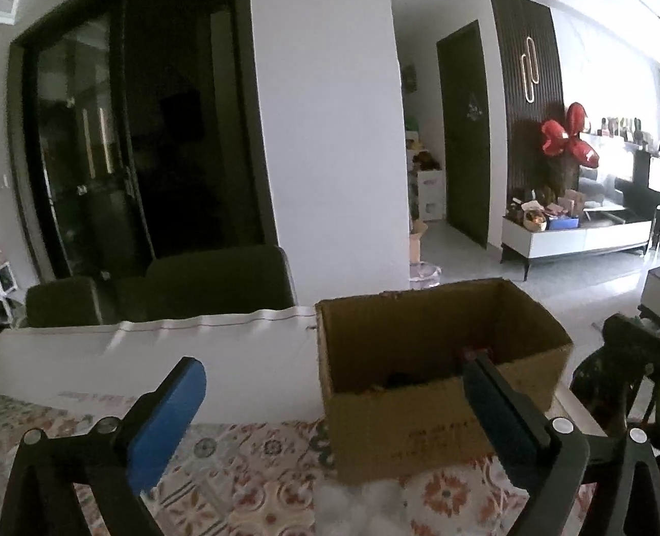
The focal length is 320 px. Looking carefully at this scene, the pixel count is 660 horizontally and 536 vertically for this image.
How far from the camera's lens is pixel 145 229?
1395 millimetres

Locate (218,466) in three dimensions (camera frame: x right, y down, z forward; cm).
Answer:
(-13.3, 23.5, 30.1)

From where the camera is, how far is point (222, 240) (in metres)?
1.527

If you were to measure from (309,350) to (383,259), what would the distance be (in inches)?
39.91

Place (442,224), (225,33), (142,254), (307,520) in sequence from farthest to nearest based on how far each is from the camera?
(442,224) > (142,254) > (225,33) > (307,520)

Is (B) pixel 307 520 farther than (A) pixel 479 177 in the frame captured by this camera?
No

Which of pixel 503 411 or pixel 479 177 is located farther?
pixel 479 177

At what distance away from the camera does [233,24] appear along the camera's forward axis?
1.014m

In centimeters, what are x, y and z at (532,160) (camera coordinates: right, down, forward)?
(160.0, -85.9, 201.7)

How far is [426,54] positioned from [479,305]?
3739mm

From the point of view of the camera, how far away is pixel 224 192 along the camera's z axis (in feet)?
4.724

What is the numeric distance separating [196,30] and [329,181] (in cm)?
105.3

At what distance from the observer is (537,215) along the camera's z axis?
183.8 centimetres

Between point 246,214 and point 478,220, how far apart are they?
2184 mm

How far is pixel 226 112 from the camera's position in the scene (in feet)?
4.126

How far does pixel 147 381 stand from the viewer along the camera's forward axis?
443 millimetres

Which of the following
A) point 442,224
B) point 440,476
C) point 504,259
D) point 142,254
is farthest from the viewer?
point 442,224

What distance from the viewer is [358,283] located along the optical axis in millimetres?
1495

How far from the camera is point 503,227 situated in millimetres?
2193

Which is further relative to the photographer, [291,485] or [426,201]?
[426,201]

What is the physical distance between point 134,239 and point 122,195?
9.41 inches

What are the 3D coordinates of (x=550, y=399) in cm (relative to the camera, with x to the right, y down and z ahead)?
(22.0, 13.1, 23.7)

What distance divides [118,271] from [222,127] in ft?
3.205
